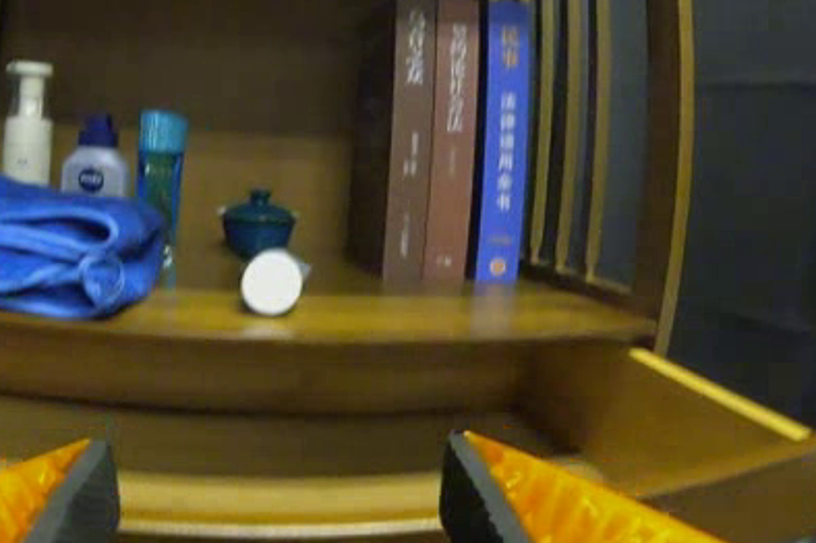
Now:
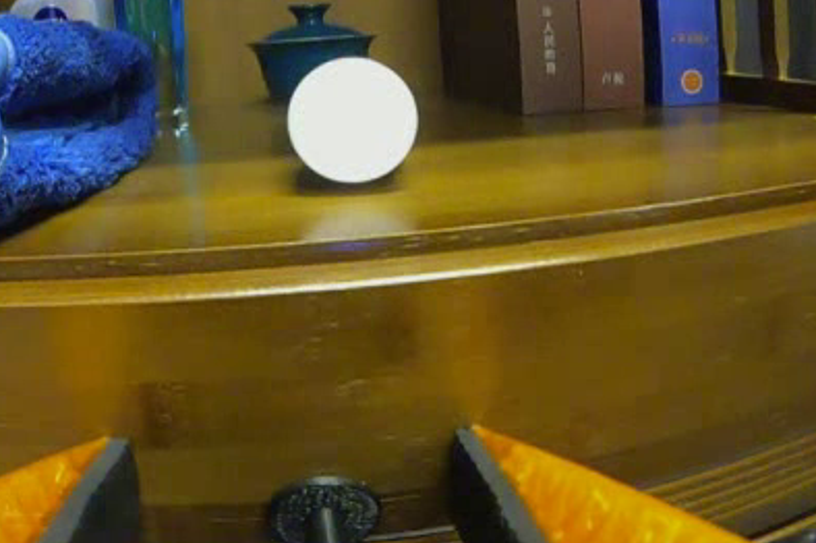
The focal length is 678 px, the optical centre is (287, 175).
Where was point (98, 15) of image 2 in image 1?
[126, 181]
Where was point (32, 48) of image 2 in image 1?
[124, 229]
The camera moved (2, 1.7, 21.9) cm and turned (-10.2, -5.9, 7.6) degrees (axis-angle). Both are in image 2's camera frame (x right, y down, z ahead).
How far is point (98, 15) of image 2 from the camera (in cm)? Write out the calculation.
Match in image 1: (126, 181)
Lens distortion: too large to triangulate
Depth by eye ~ 37.0 cm
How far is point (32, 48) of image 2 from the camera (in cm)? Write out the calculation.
Match in image 1: (124, 229)
Lens distortion: too large to triangulate
Depth by eye ~ 18.2 cm
